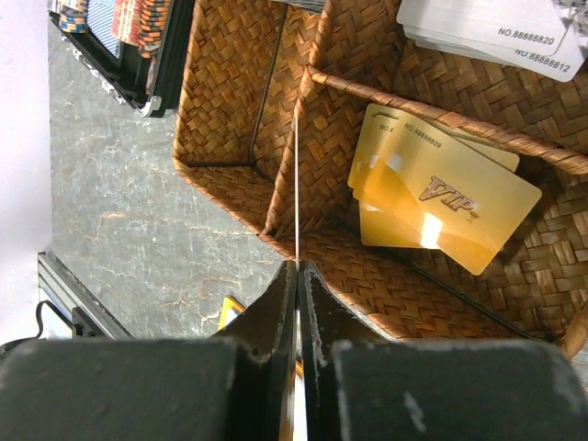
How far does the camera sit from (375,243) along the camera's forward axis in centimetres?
24.7

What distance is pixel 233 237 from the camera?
14.82 inches

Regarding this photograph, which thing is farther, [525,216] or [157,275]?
[157,275]

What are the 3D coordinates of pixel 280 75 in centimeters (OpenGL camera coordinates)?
(-1.0, 11.3, -31.0)

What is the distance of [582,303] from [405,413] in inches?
8.30

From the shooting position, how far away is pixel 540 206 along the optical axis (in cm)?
19.9

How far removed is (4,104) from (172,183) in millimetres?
481

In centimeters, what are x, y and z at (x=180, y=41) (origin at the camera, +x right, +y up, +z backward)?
(-10.6, 16.7, -37.2)

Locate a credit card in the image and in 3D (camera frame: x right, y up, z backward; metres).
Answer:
(298, 164), at (0.003, 0.031, -0.223)

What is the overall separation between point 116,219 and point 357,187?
0.41m

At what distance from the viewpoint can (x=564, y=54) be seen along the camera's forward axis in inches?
6.61

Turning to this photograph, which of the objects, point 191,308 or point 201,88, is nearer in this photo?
point 201,88

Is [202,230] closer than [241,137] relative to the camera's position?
No

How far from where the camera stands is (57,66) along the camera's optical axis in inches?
25.11

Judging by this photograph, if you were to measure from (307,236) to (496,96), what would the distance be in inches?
5.23

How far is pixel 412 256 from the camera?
0.25 metres

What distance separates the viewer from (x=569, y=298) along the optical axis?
19.4 cm

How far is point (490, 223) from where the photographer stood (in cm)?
19.8
